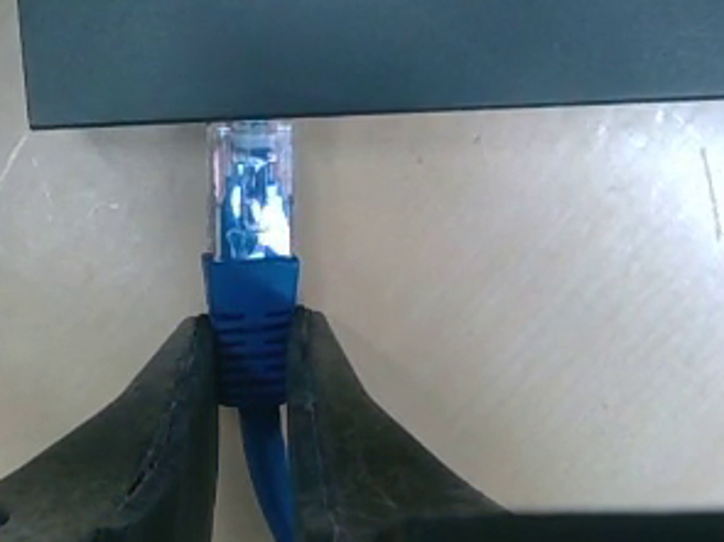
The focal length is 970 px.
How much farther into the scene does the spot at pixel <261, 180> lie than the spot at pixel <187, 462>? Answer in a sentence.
The extra depth of the spot at pixel <261, 180> over the spot at pixel <187, 462> is 4 cm.
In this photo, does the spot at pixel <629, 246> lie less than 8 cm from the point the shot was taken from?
No
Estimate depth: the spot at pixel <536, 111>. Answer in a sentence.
The picture puts the spot at pixel <536, 111> at a depth of 15 cm.
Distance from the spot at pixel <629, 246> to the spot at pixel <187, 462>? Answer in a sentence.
The 3D distance between the spot at pixel <187, 462> and the spot at pixel <629, 246> comes to 9 cm.
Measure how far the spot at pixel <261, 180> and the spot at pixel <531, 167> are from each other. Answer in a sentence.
The segment joining the spot at pixel <261, 180> and the spot at pixel <531, 167> has a length of 4 cm.
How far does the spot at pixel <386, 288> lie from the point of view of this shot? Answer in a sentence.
From the lens, the spot at pixel <386, 288> is about 16 cm away.
